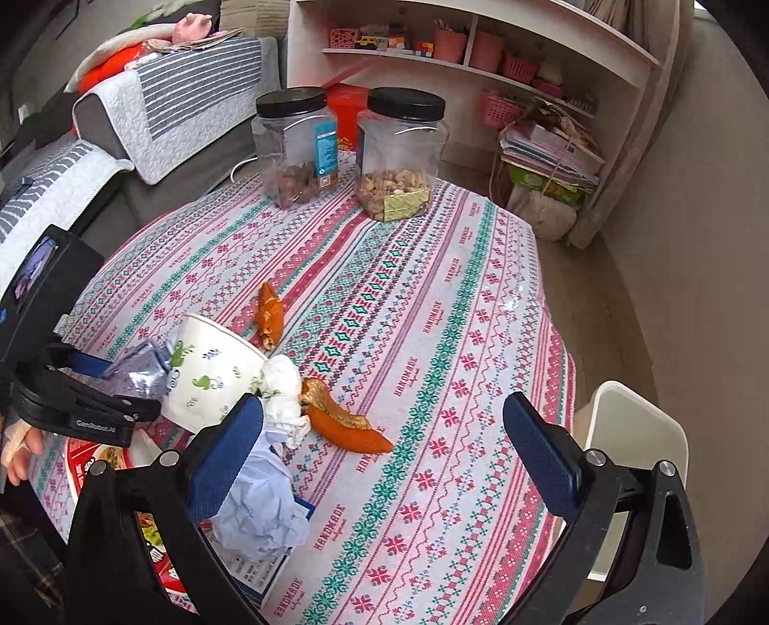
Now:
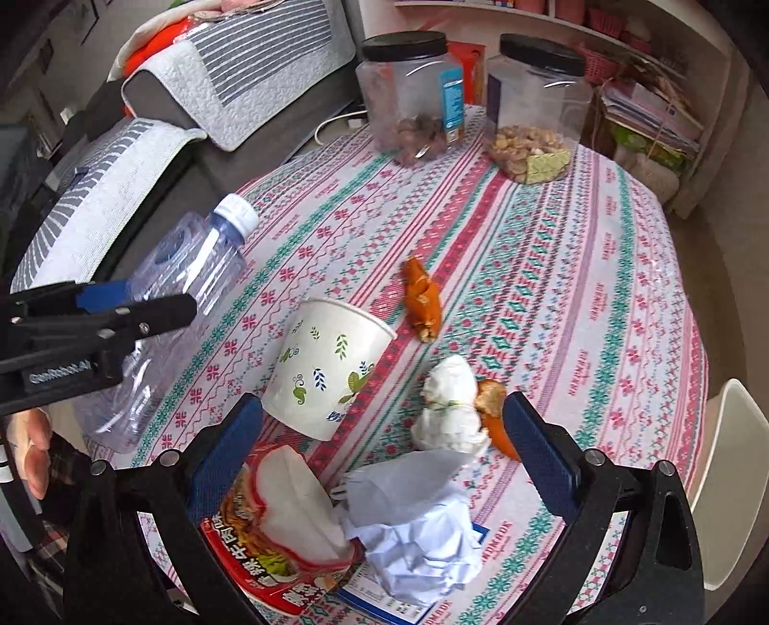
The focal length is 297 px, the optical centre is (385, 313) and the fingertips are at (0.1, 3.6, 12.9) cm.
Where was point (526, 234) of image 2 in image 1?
[372, 264]
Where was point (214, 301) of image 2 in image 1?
[120, 315]
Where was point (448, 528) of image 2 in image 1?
[269, 493]
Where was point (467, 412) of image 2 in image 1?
[287, 399]
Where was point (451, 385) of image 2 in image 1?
[277, 378]
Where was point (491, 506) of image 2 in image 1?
[323, 489]
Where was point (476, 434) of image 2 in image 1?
[294, 417]
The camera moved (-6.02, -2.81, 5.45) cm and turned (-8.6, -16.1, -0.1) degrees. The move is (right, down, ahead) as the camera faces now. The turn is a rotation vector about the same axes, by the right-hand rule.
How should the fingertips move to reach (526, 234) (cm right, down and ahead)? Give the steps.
In image 1: (372, 264)
Lens distortion: too large to triangulate
Depth ≈ 25.7 cm
Right of the camera ≈ 13.7 cm
Down from the camera ≈ -7.7 cm
Offset = (right, down, depth) - fingertips = (13.7, -7.7, 25.7) - (0.1, 3.6, 12.9) = (13.6, -11.3, 12.8) cm
Between the fingers? no
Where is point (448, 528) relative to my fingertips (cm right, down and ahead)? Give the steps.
In image 1: (269, 493)
Lens distortion: too large to triangulate
Depth ≈ 12.4 cm
Right of the camera ≈ 3.3 cm
Down from the camera ≈ 11.4 cm
Offset = (right, down, depth) - fingertips = (3.3, 11.4, 12.4) - (0.1, 3.6, 12.9) = (3.2, 7.8, -0.5) cm
Between the fingers? no
